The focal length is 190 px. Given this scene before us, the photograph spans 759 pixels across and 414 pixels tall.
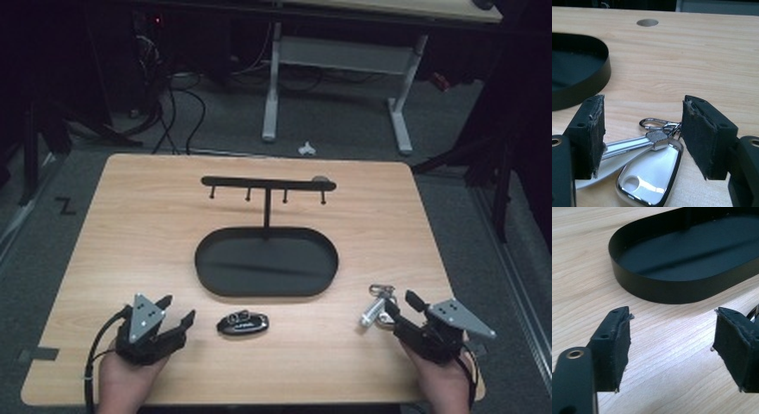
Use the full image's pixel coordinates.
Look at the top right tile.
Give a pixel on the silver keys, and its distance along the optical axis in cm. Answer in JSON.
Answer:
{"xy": [649, 173], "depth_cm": 14.7}

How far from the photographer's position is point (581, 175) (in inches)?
2.90

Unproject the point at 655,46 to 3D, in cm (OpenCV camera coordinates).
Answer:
(-0.2, -10.3, 34.1)

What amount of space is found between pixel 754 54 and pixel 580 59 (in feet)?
0.921

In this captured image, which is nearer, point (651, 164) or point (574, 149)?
point (574, 149)

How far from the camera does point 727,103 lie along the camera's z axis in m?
0.233

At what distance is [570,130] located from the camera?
0.069 metres

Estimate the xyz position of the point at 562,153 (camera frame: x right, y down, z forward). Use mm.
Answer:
(-31, 17, 59)

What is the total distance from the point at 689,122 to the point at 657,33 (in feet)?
1.064

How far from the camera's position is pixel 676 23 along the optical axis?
422 millimetres

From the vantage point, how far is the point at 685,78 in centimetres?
26.7

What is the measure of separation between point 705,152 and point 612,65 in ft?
0.782

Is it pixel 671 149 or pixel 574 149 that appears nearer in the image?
pixel 574 149

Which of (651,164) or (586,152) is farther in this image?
(651,164)

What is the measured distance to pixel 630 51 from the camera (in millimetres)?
324

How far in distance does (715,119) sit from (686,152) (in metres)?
0.105

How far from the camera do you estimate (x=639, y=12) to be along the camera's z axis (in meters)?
0.478

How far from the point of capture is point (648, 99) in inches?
9.10
